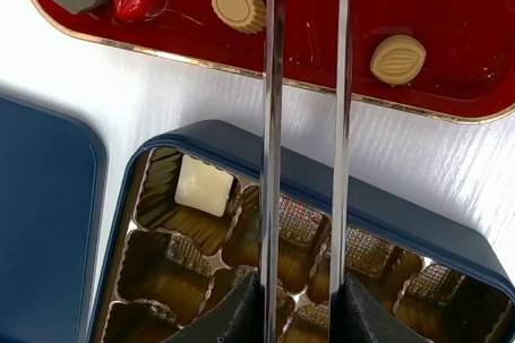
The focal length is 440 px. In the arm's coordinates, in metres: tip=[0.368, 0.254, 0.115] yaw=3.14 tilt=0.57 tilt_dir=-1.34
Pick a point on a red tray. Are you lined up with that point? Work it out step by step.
Red tray: pixel (486, 16)
Where the gripper would land: (327, 212)
Error right in the image ≈ 0.070 m
Error up in the image ≈ 0.092 m
Image right, in the arm's axes = (cos(yaw), sin(yaw)) = (cos(3.14), sin(3.14)) = (-1.000, 0.002)
Image up, in the arm's axes = (-sin(yaw), cos(yaw)) = (-0.002, -1.000)
Move = error right × image right + error up × image up = 0.070 × (-1.000, 0.002) + 0.092 × (-0.002, -1.000) = (-0.070, -0.092) m
Target = tip + move = (0.368, 0.254) + (-0.070, -0.092) = (0.298, 0.162) m
Length of the move = √((-0.070)² + (-0.092)²) = 0.116 m
Lined up (within 0.02 m)? 0.116 ≥ 0.02, so no
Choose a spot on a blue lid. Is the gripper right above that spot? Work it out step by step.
Blue lid: pixel (24, 165)
Where the gripper would land: (327, 212)
Error right in the image ≈ -0.180 m
Error up in the image ≈ 0.017 m
Image right, in the arm's axes = (cos(yaw), sin(yaw)) = (cos(3.14), sin(3.14)) = (-1.000, 0.002)
Image up, in the arm's axes = (-sin(yaw), cos(yaw)) = (-0.002, -1.000)
Move = error right × image right + error up × image up = -0.180 × (-1.000, 0.002) + 0.017 × (-0.002, -1.000) = (0.180, -0.017) m
Target = tip + move = (0.368, 0.254) + (0.180, -0.017) = (0.548, 0.237) m
Length of the move = √(0.180² + (-0.017)²) = 0.181 m
Lined up (within 0.02 m)? 0.181 ≥ 0.02, so no
